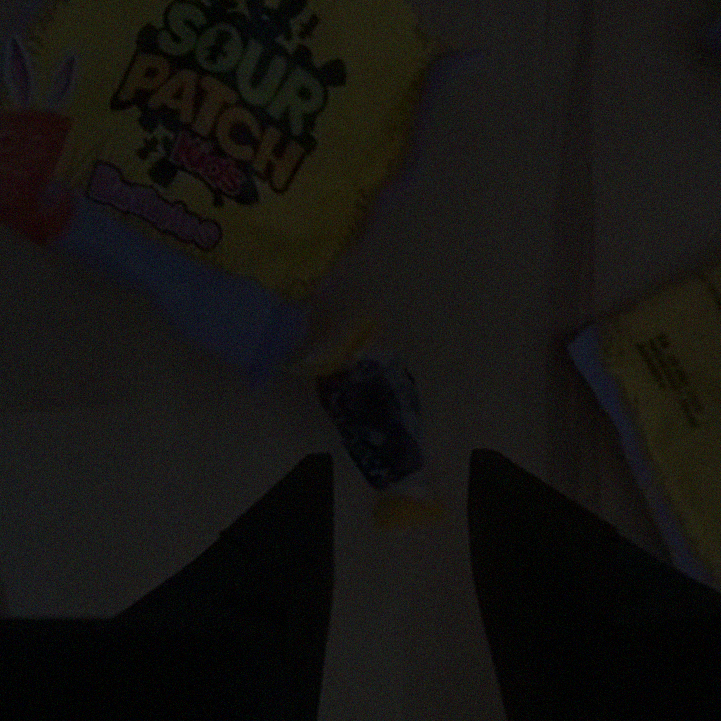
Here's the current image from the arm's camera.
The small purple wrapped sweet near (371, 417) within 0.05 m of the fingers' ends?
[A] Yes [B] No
A
